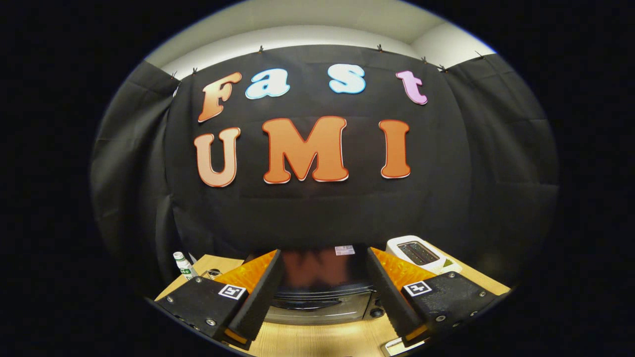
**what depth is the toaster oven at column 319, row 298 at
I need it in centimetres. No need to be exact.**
18 cm

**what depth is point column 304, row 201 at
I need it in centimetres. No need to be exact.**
66 cm

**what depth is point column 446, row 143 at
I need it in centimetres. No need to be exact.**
66 cm

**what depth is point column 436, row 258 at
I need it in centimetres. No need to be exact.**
27 cm

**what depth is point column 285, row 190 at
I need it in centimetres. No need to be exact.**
67 cm

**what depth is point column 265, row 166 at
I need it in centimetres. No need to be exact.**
66 cm

